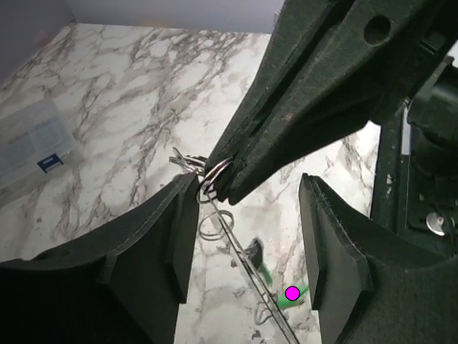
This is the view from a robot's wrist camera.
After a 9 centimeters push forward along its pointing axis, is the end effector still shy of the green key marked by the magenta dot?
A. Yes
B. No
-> B
